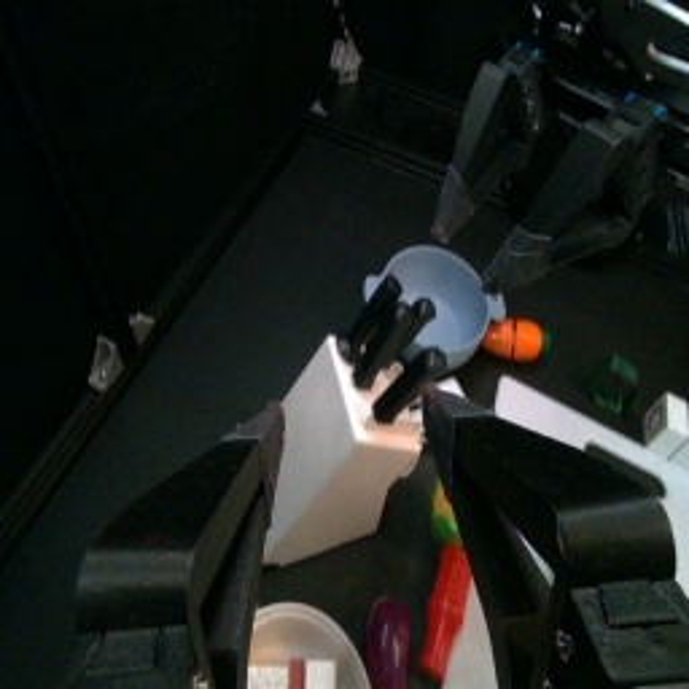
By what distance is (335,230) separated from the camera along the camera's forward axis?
0.57m

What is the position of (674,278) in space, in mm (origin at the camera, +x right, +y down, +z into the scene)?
(478, -74, 588)

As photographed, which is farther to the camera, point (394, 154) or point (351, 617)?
point (394, 154)

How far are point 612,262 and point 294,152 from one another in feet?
1.59

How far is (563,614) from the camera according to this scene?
7.3 centimetres

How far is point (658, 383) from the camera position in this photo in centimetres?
49.2

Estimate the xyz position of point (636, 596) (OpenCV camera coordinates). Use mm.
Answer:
(50, 31, 70)

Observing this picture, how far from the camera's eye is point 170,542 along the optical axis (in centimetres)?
7.4

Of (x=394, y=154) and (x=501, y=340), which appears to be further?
(x=394, y=154)

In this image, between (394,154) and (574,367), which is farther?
(394,154)

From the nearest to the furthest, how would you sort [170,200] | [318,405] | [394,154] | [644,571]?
[644,571] < [318,405] < [170,200] < [394,154]

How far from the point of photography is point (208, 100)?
454 mm

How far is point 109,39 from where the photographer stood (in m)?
0.33

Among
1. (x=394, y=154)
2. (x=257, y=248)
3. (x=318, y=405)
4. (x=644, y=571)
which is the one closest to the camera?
(x=644, y=571)

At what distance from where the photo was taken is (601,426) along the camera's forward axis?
1.484 feet

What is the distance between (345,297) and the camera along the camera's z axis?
1.685ft

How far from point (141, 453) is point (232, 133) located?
0.30 m

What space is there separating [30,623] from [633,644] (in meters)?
0.40

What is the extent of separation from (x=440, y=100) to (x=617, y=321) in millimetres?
419

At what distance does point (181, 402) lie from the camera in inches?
16.62

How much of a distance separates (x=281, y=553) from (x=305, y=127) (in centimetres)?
51.8

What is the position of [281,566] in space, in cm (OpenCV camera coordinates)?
(-4.7, 13.8, 35.2)

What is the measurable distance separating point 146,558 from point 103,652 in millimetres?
12
